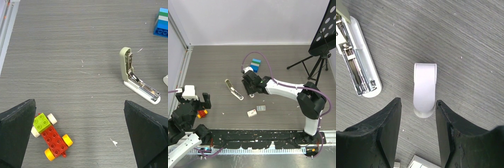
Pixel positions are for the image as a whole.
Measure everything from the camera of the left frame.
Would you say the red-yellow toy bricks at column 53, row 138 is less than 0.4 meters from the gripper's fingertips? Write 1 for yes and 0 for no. 1
